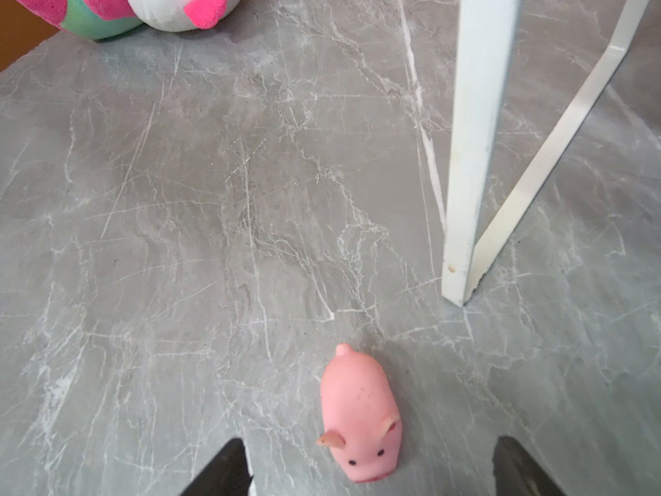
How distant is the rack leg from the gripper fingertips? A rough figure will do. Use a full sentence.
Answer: The rack leg lies roughly 8 centimeters from the fingertips.
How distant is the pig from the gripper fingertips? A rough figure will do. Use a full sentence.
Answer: The pig lies roughly 5 centimeters from the fingertips.
